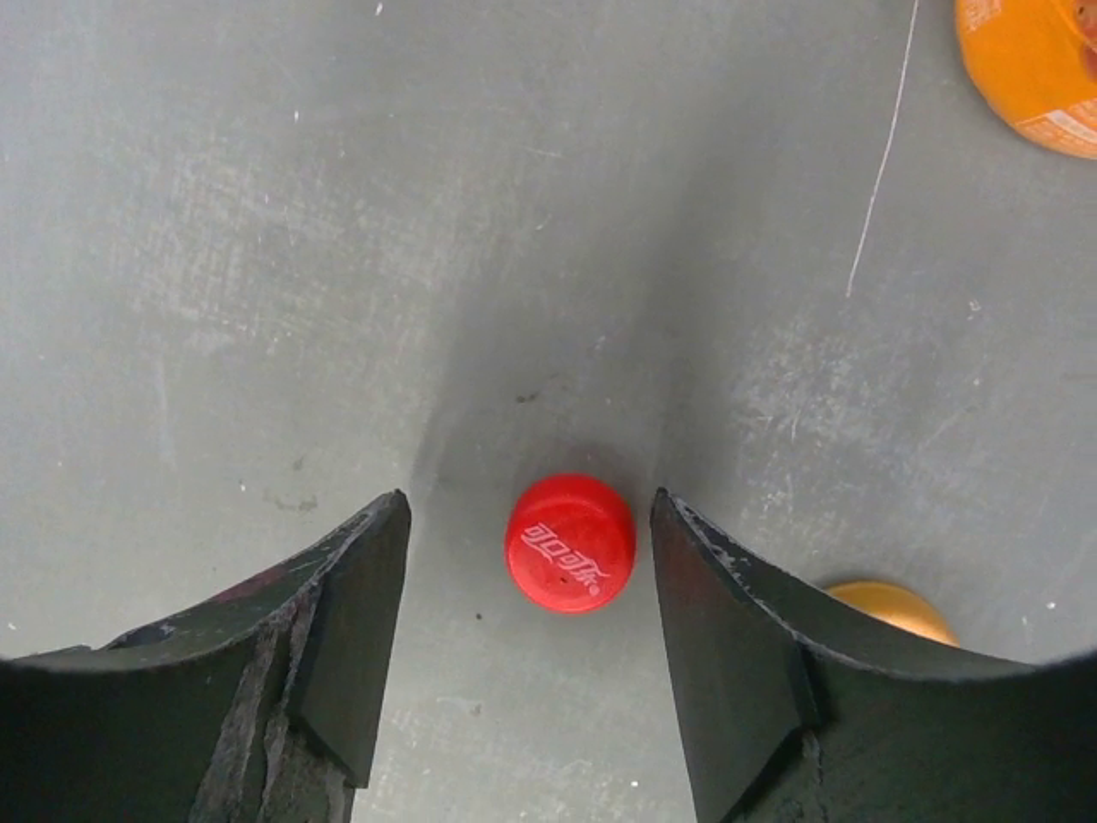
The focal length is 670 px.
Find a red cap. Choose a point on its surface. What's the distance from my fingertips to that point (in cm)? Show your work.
Where the fingertips would meet: pixel (531, 508), depth ~ 14.9 cm
Red cap: pixel (569, 530), depth ~ 14.5 cm
Forward = object depth - fingertip depth = 14.5 - 14.9 = -0.4 cm
Right of the fingertips ~ 0.8 cm
Down from the fingertips ~ 0.4 cm
Distance = sqrt(forward**2 + right**2 + down**2) = sqrt((-0.4)**2 + 0.8**2 + 0.4**2) = 1.0 cm
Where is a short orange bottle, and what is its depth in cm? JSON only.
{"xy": [1031, 50], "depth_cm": 10.5}
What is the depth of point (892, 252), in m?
0.14
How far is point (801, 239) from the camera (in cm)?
13.7
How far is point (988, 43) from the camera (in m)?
0.11
